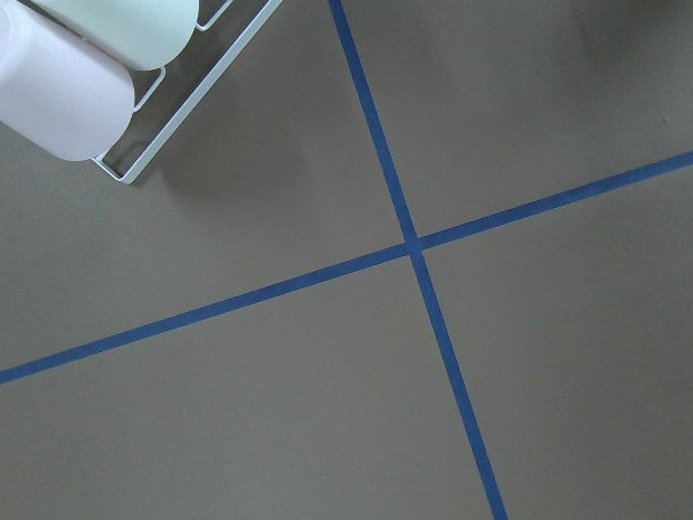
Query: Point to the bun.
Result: Not in the image.
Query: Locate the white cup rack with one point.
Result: [155, 124]
